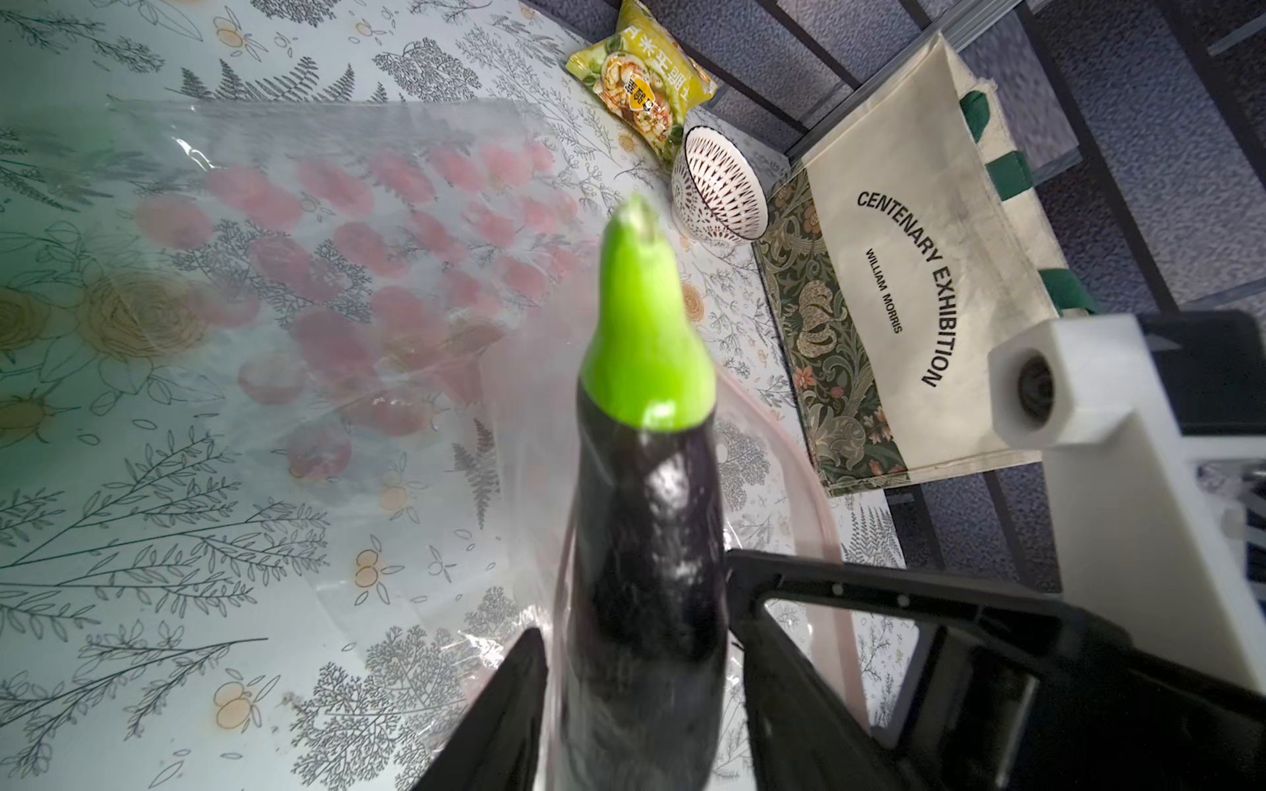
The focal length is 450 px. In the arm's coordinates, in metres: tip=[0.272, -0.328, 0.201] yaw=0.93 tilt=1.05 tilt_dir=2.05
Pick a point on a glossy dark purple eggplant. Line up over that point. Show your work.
Glossy dark purple eggplant: at (652, 521)
Spot straight below the gripper: (640, 644)
Offset right in the picture ≈ -0.021 m (as if seen from straight overhead; perspective puts the point's pixel right of the landing spot)
Offset up in the picture ≈ 0.018 m
Picture right, in the arm's axes = (cos(yaw), sin(yaw)) = (cos(0.93), sin(0.93)) = (0.598, 0.802)
Picture up, in the arm's axes = (-sin(yaw), cos(yaw)) = (-0.802, 0.598)
Move = offset right × picture right + offset up × picture up = -0.021 × (0.598, 0.802) + 0.018 × (-0.802, 0.598) = (-0.027, -0.006) m
Target = tip + move = (0.272, -0.328) + (-0.027, -0.006) = (0.245, -0.334) m
Distance to move = √((-0.027)² + (-0.006)²) = 0.028 m
Lined up already (within 0.02 m)? 0.028 ≥ 0.02, so no
